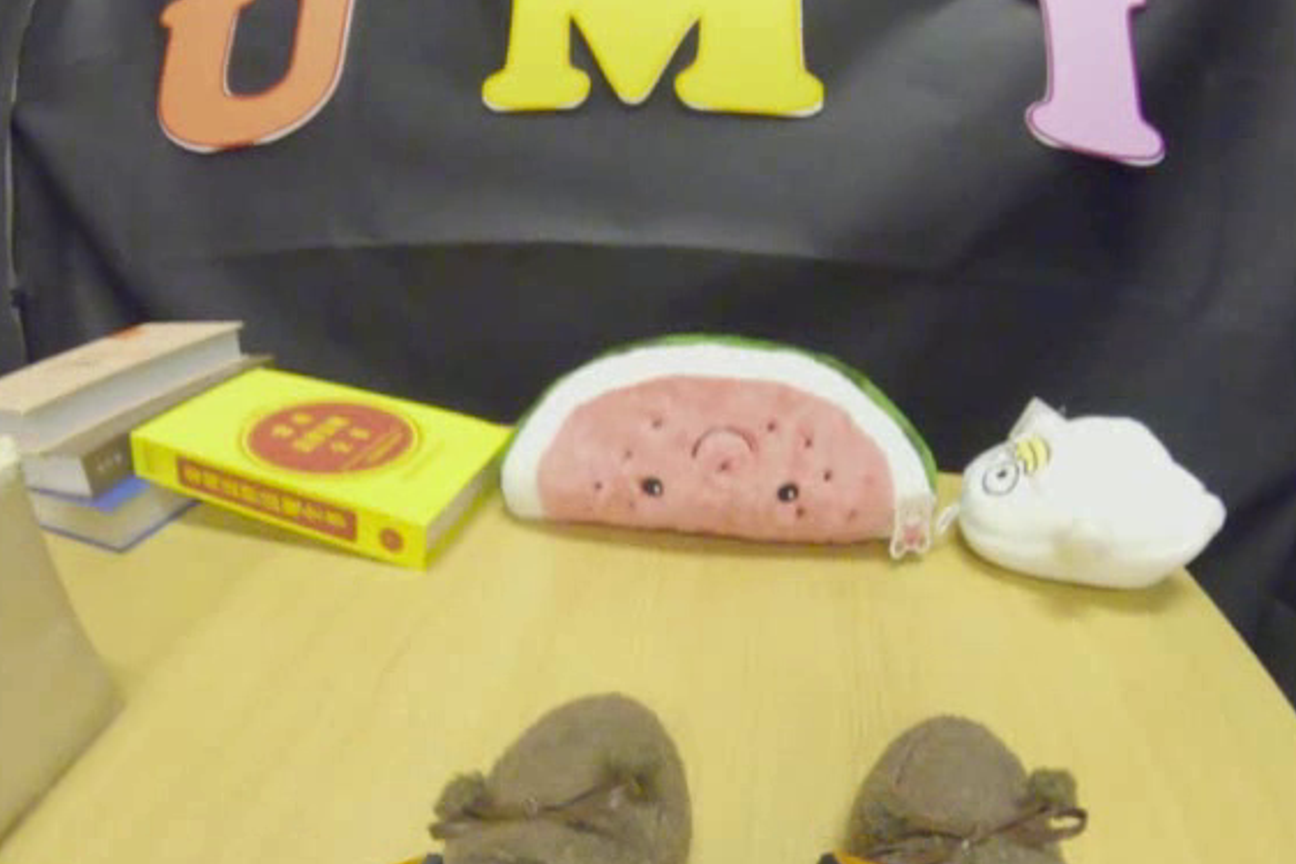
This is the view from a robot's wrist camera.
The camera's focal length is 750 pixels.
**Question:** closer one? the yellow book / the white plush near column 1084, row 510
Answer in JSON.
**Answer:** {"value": "white plush"}

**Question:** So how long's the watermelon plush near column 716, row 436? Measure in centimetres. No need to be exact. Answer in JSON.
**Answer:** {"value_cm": 28}

